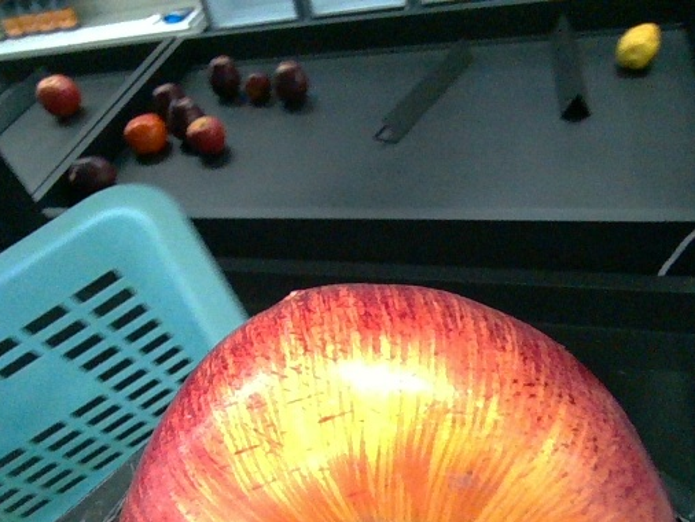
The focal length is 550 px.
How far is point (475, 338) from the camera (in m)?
0.063
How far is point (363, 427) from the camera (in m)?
0.059
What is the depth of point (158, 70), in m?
1.306
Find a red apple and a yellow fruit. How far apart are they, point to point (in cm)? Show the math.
Red apple: pixel (400, 482), depth ~ 5.8 cm
Yellow fruit: pixel (639, 44), depth ~ 97.7 cm
Offset across the image ~ 76.1 cm
Depth offset = 97.7 - 5.8 = 91.9 cm
Straight-line distance = sqrt(offset across the image**2 + depth offset**2) = sqrt(76.1**2 + 91.9**2) = 119.3 cm
